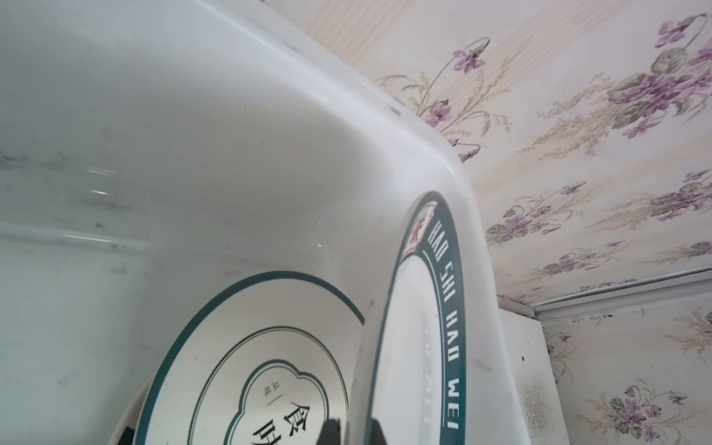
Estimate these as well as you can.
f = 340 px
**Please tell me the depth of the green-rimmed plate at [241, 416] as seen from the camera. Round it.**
19 cm.

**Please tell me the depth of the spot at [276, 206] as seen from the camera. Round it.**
26 cm.

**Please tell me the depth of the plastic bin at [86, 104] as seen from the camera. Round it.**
16 cm.

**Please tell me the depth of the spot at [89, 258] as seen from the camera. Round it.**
19 cm.

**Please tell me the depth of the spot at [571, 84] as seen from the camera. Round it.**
26 cm.

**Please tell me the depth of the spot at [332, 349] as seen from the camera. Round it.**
25 cm.

